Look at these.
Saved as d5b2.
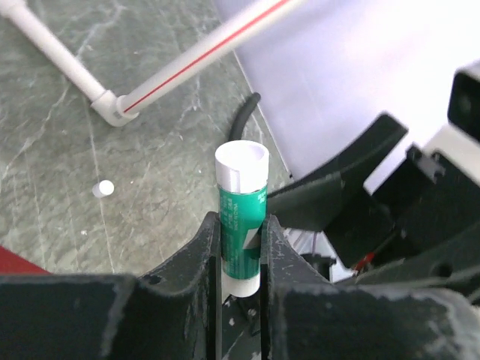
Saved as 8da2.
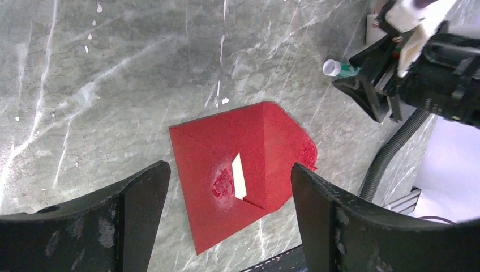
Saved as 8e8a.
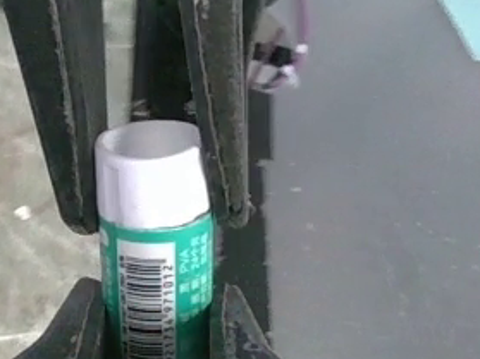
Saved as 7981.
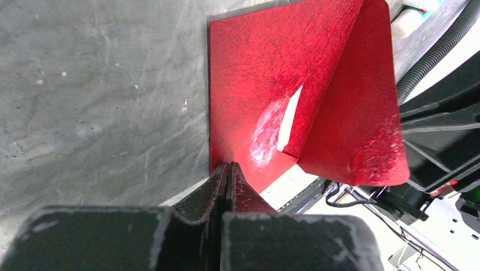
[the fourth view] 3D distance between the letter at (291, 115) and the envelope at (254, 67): 64 mm
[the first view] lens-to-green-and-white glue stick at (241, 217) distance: 123 mm
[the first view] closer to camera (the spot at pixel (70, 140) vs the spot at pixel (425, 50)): the spot at pixel (70, 140)
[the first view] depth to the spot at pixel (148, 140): 521 mm
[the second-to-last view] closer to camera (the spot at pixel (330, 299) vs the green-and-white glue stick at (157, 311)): the green-and-white glue stick at (157, 311)
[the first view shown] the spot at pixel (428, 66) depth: 589 mm
